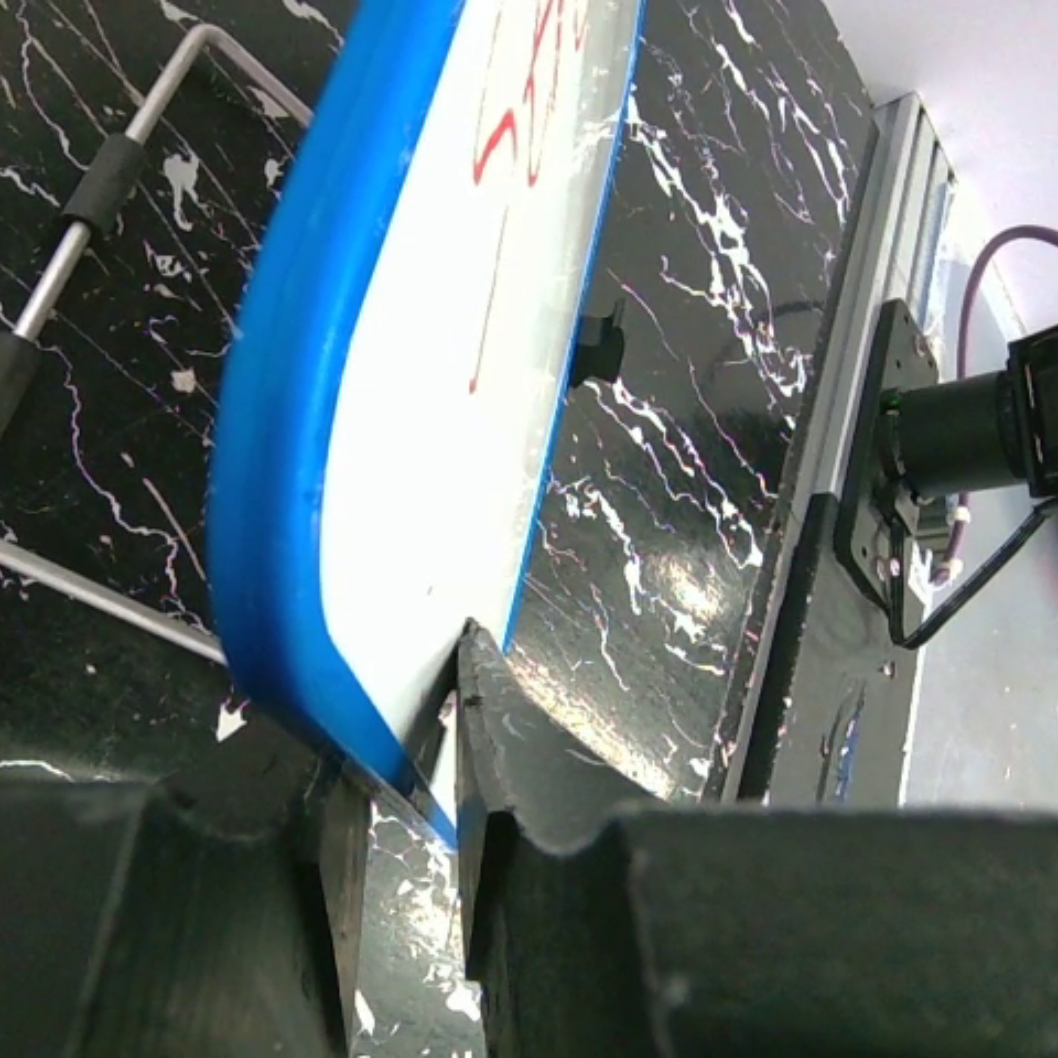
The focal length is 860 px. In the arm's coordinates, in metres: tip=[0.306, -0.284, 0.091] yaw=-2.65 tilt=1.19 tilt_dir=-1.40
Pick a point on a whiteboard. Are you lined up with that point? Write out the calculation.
Whiteboard: pixel (289, 441)
Spot straight below the gripper: (198, 667)
Error right in the picture ~ -0.072 m (as if seen from straight overhead; perspective puts the point's pixel right of the landing spot)
Error up in the picture ~ 0.002 m
Picture right, in the arm's axes = (cos(yaw), sin(yaw)) = (cos(-2.65), sin(-2.65)) = (-0.882, -0.472)
Picture up, in the arm's axes = (-sin(yaw), cos(yaw)) = (0.472, -0.882)
Move = error right * picture right + error up * picture up = -0.072 * (-0.882, -0.472) + 0.002 * (0.472, -0.882) = (0.064, 0.032) m
New position = tip + move = (0.306, -0.284) + (0.064, 0.032) = (0.370, -0.252) m
Distance to move = sqrt(0.064**2 + 0.032**2) = 0.072 m
Lined up (within 0.02 m)? 0.072 >= 0.02, so no
